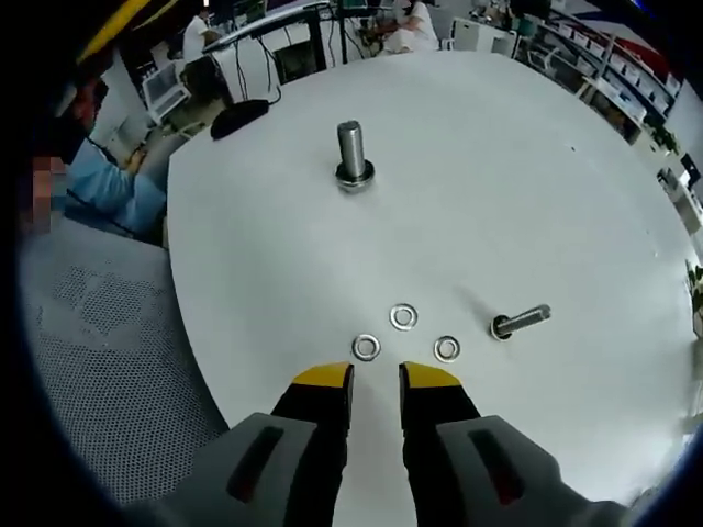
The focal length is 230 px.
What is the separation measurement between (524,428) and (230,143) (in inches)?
19.10

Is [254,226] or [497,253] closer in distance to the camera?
[497,253]

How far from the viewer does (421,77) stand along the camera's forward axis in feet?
1.131

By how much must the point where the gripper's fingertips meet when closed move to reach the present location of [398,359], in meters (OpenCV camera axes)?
(0.009, 0.012, 0.020)

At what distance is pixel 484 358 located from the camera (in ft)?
0.471

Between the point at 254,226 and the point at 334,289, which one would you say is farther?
the point at 254,226

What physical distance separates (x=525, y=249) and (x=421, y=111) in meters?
0.236

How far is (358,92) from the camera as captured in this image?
312 mm

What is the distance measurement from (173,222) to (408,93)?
39.8cm

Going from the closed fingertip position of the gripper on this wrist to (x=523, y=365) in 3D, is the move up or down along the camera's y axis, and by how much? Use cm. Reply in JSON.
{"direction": "down", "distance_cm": 2.5}

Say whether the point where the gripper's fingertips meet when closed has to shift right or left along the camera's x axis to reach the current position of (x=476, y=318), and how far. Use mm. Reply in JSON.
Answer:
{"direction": "right", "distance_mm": 69}

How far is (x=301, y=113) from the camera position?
290mm

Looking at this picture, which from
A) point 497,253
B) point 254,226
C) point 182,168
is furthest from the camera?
point 182,168

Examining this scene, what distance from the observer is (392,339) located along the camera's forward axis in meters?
0.154

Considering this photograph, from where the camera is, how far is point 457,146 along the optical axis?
23.8cm

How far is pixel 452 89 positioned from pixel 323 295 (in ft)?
1.363

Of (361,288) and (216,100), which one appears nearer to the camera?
(361,288)

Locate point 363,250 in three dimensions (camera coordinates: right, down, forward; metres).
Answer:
(-0.004, -0.009, 0.184)

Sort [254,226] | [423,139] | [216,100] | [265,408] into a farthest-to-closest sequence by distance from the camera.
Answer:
[216,100], [423,139], [254,226], [265,408]

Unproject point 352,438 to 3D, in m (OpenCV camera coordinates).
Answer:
(-0.011, 0.122, 0.125)

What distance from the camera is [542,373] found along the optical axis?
131 mm

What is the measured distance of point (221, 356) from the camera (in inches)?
5.91

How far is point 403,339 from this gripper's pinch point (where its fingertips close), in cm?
2.9

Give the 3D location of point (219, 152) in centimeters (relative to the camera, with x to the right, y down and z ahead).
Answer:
(-22.6, -16.6, 26.9)

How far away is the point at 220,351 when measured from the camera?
0.498ft

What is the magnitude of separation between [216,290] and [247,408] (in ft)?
0.347

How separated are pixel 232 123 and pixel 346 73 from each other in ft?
0.849
